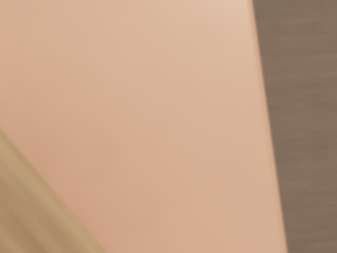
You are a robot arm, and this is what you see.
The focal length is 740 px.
Input: From where the camera stands, is the surface at 134,230 or the surface at 4,141 closer? Answer in a sentence.
Output: From the camera's viewpoint, the closer of the surface at 134,230 and the surface at 4,141 is the surface at 4,141.
Input: Of the two, the surface at 151,182 and the surface at 282,102, which is closest to the camera? Answer in a sentence.
Output: In this photo, of the surface at 151,182 and the surface at 282,102, the one closer to the camera is the surface at 151,182.
Input: What is the distance between the surface at 151,182 and the surface at 134,230, measured point to point? (Unit: meters) Answer in a sentence.
Output: Measured point to point, the surface at 151,182 and the surface at 134,230 are 0.015 metres apart.
Input: How far is the surface at 282,102 away from the surface at 4,141? (Unit: meters) Answer in a sentence.
Output: The distance from the surface at 282,102 to the surface at 4,141 is 1.033 metres.
